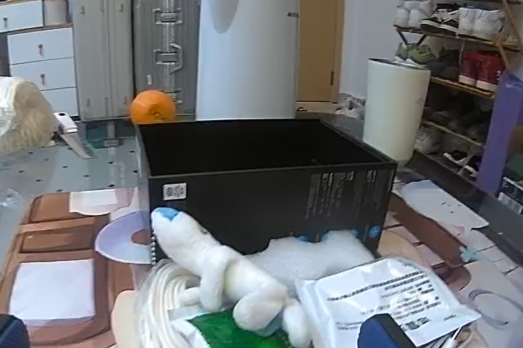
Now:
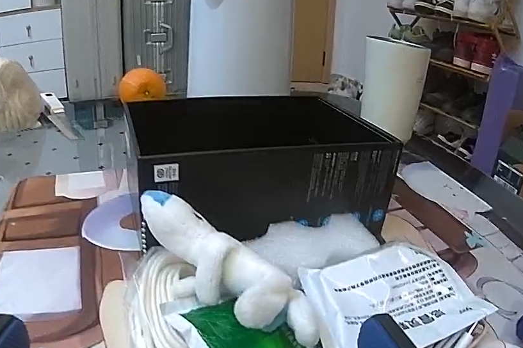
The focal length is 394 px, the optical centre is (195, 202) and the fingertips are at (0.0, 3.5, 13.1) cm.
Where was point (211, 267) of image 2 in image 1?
[214, 278]
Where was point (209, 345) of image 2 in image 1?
[212, 347]
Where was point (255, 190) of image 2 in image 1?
[259, 207]
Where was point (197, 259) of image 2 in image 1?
[202, 270]
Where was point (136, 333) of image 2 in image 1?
[145, 337]
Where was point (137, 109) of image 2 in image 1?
[148, 131]
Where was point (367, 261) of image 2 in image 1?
[359, 273]
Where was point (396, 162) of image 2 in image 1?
[391, 181]
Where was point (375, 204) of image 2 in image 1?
[371, 221]
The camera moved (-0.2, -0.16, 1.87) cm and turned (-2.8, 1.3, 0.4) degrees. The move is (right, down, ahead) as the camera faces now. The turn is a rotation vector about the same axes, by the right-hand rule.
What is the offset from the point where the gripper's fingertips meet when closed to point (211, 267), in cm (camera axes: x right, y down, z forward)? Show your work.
Same point in image 1: (214, 278)
Lens distortion: small
With the camera's turn undone = (214, 278) rotated by (2.8, -1.3, -0.4) degrees = (205, 258)
Parallax in y = 258 − 267 = -9 px, too small to triangulate
Estimated depth ≈ 16.7 cm
Right of the camera = (x − centre x) × depth ÷ focal length = (211 − 195) × 16.7 ÷ 394 = 0.7 cm
Down from the camera = (y − centre y) × depth ÷ focal length = (267 − 202) × 16.7 ÷ 394 = 2.8 cm
From the fingertips = (right, down, depth) − fingertips = (0.7, 2.8, 16.7) − (0.0, 3.5, 13.1) = (0.7, -0.7, 3.6) cm
Would closing now pinch that exact spot? no
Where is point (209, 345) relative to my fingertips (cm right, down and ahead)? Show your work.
Same point in image 1: (212, 347)
Lens distortion: small
With the camera's turn undone = (212, 347) rotated by (2.8, -1.3, -0.4) degrees = (204, 325)
Parallax in y = 325 − 345 = -20 px
Pixels from centre = 325 − 202 = 123 px
Depth = (focal length × move down − pixels from centre × move ahead) ÷ parallax = (394 × (-0.16) − 123 × 1.87) ÷ (-20) = (-63.04 − 230.01) ÷ (-20) = -293.05 ÷ (-20) = 14.7 cm
Right of the camera ≈ 0.6 cm
Down from the camera ≈ 5.6 cm
From the fingertips = (right, down, depth) − fingertips = (0.6, 5.6, 14.7) − (0.0, 3.5, 13.1) = (0.6, 2.1, 1.6) cm
Would closing now pinch that exact spot? no
